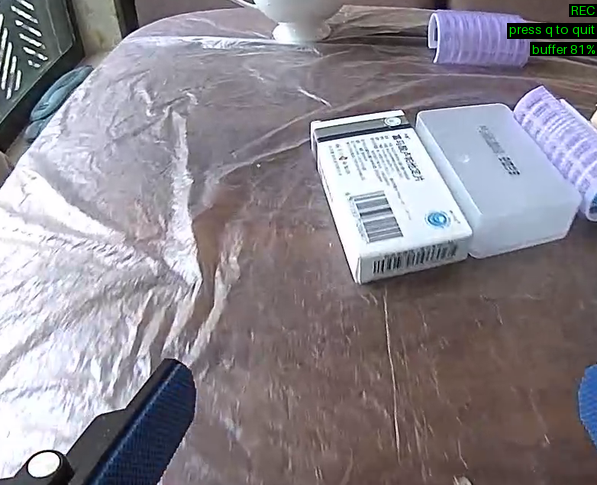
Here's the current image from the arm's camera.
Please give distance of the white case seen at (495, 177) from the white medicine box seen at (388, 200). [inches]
About 1.9 inches
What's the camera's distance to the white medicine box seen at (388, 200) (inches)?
About 7.7 inches
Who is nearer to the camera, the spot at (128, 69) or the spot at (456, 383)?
The spot at (456, 383)
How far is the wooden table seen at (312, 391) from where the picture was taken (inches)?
About 6.3 inches
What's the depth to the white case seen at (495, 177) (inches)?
About 7.5 inches
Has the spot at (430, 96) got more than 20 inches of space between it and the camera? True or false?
False
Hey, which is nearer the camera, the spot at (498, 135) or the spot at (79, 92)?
The spot at (498, 135)
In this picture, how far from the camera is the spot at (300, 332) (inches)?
About 7.0 inches
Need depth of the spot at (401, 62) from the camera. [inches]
About 12.3 inches
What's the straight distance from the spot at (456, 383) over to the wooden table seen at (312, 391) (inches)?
About 2.0 inches
